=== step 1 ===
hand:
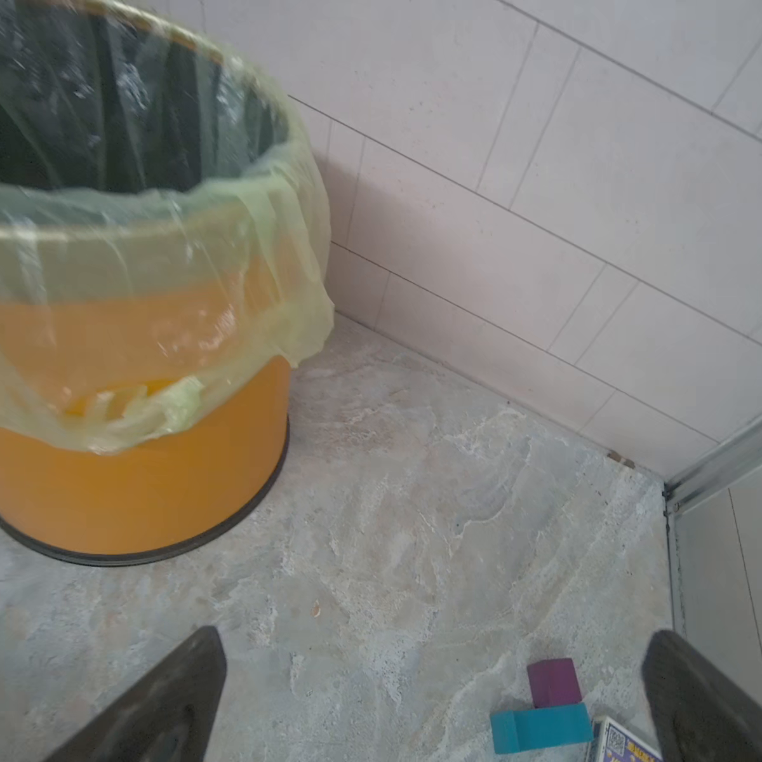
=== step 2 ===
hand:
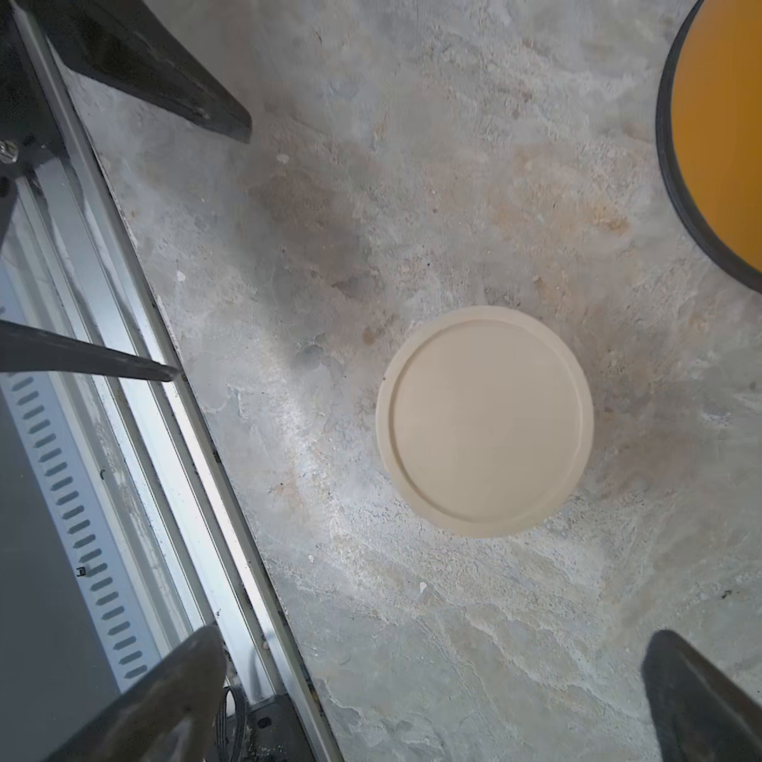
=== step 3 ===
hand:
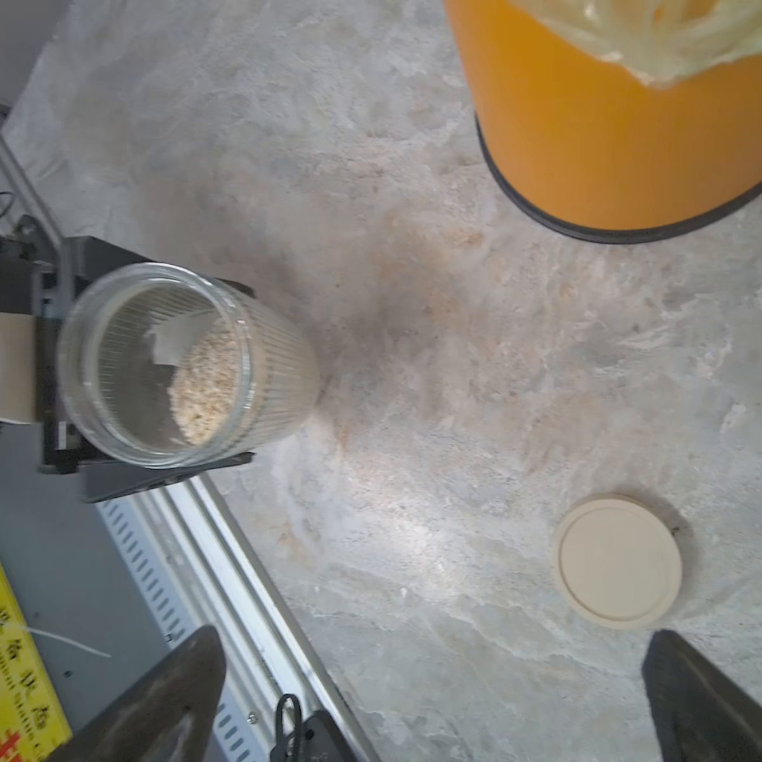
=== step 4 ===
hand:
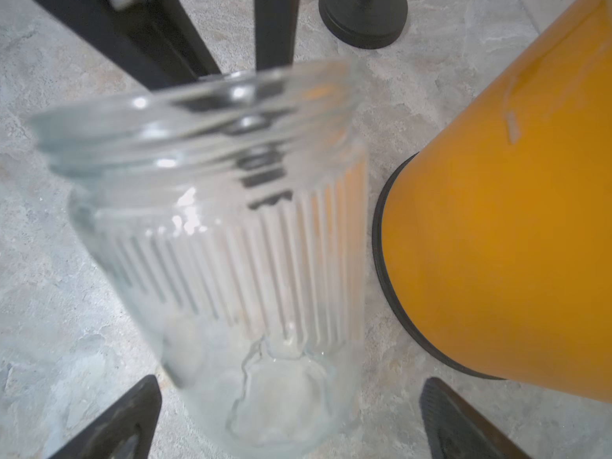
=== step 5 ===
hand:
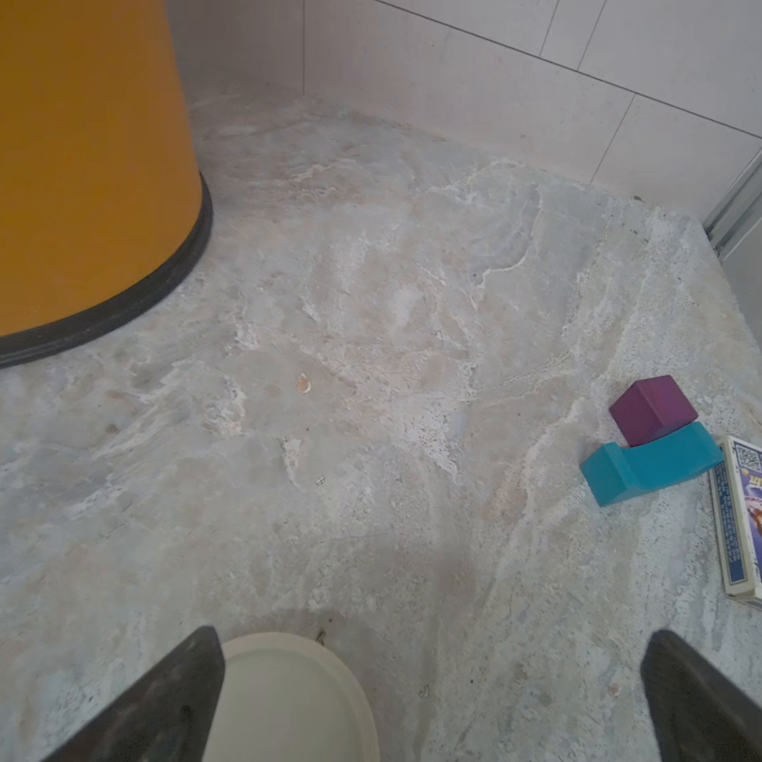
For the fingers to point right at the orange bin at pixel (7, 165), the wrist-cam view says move up.
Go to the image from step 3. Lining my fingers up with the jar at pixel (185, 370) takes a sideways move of 0.127 m to the left.
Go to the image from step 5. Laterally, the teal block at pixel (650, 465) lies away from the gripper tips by 0.122 m to the right.
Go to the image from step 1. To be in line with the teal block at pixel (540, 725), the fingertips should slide 0.081 m to the right.
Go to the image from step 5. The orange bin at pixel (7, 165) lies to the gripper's left.
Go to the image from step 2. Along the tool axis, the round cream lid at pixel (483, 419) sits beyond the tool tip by 0.078 m.
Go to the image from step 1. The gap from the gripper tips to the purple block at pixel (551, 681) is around 0.322 m.
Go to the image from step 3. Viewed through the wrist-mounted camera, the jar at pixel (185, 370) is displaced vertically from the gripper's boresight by 0.005 m up.
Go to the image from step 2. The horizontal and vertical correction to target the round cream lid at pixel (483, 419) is 0.017 m to the right and 0.010 m up.
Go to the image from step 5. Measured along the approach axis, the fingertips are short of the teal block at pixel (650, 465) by 0.143 m.
